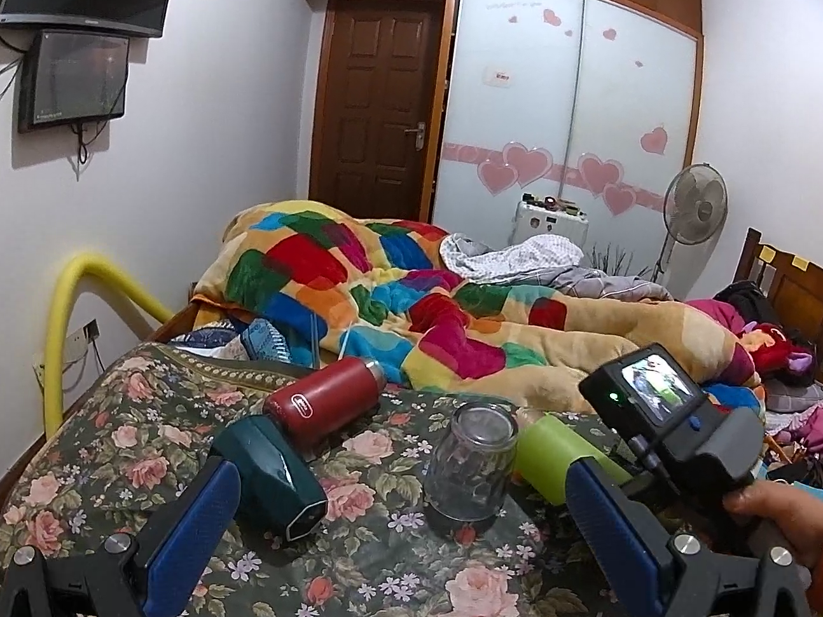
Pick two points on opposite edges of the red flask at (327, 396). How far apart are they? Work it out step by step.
Actual span ≈ 6.0 cm
Opposite edges: (312, 372), (345, 425)
Apparent span = √((345 - 312)² + (425 - 372)²) = 62 px
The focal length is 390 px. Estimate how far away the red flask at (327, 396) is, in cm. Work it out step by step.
Distance from the camera = focal length × actual span / apparent span = 390 × 6.0 / 62 = 37.7 cm
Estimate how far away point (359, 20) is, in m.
2.07
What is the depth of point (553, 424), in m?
0.33
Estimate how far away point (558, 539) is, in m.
0.29
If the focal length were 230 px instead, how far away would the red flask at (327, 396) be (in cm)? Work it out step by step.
Distance from the camera = focal length × actual span / apparent span = 230 × 6.0 / 62 = 22.3 cm
